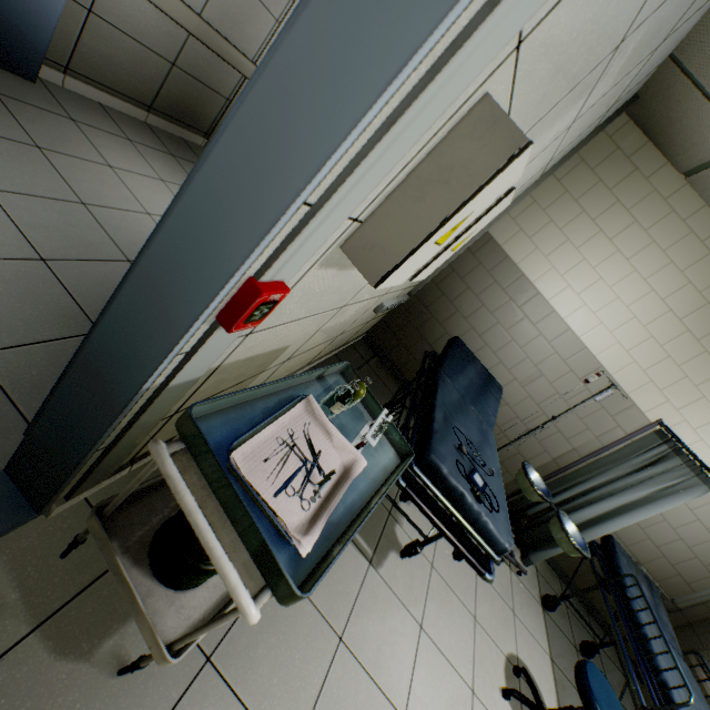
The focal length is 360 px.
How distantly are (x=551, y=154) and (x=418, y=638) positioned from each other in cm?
331

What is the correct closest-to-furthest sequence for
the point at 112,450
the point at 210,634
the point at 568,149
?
1. the point at 112,450
2. the point at 210,634
3. the point at 568,149

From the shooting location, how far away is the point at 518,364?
394 cm

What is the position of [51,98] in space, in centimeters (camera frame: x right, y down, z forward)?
(-242, -205, 283)

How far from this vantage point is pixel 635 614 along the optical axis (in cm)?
283

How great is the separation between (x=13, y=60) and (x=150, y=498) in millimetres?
3391

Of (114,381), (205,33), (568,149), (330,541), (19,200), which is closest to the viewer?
(114,381)

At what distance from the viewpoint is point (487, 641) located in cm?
260

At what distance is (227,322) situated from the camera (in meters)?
0.83

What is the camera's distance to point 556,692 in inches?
111

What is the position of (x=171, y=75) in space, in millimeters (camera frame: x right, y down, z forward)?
(-1864, -2832, 3604)

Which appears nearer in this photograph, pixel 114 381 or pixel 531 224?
pixel 114 381

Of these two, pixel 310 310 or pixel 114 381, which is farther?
pixel 310 310

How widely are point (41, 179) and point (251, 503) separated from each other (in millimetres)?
2609

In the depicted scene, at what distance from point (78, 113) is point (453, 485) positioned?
407cm

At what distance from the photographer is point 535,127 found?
57.4 inches

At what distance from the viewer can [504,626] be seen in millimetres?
2869

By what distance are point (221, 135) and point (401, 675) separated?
8.26 feet

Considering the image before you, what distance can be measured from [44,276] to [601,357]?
14.9ft

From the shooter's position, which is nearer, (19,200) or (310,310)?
(310,310)

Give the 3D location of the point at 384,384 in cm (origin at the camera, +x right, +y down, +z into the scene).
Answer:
(34, 34, 409)

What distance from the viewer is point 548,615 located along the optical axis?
353cm

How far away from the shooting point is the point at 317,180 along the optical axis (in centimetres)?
65
